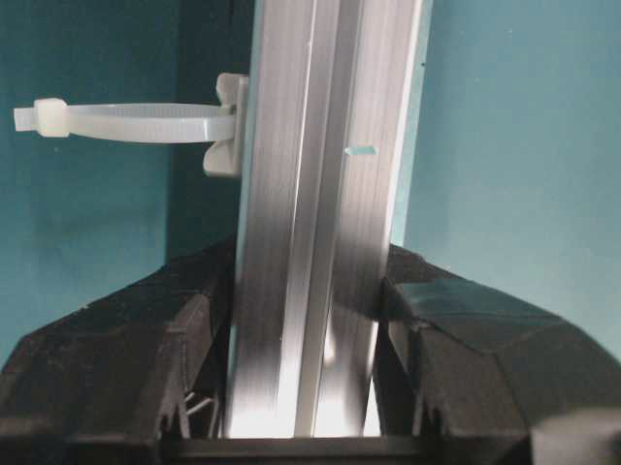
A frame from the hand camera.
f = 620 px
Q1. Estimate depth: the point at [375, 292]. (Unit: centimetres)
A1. 11.8

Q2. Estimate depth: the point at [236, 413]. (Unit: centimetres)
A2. 12.0

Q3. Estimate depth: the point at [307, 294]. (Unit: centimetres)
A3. 11.8

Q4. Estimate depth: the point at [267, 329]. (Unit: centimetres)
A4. 11.7

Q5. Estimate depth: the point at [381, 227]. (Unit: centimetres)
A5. 11.5

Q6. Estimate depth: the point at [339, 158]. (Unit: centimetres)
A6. 11.1

